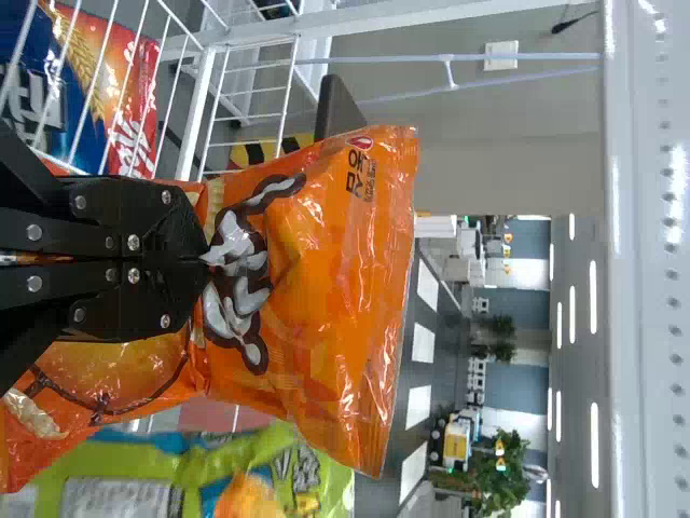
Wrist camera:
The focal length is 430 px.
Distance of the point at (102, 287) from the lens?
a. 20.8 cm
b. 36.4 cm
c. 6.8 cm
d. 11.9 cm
d
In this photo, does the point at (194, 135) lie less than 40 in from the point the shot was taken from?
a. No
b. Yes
b
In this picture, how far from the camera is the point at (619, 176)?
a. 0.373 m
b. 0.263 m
b
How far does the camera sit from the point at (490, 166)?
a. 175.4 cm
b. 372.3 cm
a
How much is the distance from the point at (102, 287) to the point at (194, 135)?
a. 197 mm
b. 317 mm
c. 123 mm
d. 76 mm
b
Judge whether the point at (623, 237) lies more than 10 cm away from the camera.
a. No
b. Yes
b
